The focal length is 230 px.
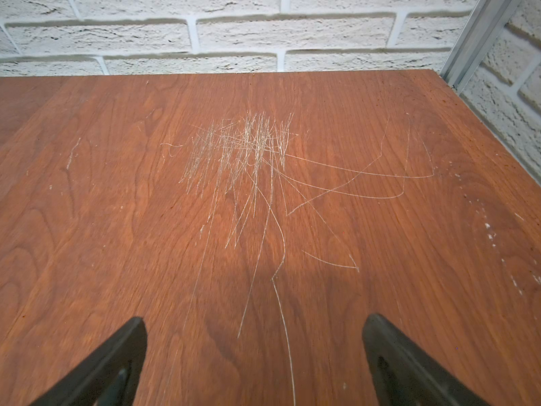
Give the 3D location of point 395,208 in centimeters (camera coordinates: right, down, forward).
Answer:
(11.7, 0.5, 22.3)

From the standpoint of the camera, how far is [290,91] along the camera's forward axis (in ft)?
1.146

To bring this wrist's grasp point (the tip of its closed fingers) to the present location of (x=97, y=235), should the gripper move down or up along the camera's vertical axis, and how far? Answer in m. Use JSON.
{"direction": "up", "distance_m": 0.022}

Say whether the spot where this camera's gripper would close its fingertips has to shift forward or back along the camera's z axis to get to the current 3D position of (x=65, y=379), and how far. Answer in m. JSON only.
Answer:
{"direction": "back", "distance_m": 0.034}

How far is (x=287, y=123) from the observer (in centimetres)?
30.0

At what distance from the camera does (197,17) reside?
34.1 cm

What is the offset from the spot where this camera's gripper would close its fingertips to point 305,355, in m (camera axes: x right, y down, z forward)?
(0.028, 0.044, 0.056)

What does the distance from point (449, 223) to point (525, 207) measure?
80 millimetres

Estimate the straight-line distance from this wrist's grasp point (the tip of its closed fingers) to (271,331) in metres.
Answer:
0.072

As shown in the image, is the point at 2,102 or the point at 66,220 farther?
the point at 2,102

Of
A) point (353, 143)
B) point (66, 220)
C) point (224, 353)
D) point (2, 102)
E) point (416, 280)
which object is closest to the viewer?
point (224, 353)

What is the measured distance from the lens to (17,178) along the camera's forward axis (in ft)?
0.771

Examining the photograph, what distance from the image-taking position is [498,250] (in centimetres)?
20.2

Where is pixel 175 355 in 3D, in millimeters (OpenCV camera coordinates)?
(-63, 94, 148)

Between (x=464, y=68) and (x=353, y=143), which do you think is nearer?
(x=353, y=143)

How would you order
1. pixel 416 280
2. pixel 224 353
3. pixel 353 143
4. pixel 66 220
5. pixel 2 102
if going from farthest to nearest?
pixel 2 102 → pixel 353 143 → pixel 66 220 → pixel 416 280 → pixel 224 353

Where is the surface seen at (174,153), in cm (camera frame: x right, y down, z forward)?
(-11.4, -5.4, 26.2)

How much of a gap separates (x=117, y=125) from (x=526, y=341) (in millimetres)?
438

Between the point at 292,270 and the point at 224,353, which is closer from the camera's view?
the point at 224,353

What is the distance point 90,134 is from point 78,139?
0.59 inches

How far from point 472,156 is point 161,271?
0.343m

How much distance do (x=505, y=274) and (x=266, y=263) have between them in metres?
0.186

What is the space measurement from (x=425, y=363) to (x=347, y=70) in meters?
0.414

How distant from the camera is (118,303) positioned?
0.166 m

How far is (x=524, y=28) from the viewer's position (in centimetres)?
28.7

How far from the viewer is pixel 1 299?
0.163 m

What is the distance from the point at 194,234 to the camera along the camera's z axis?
20.0cm
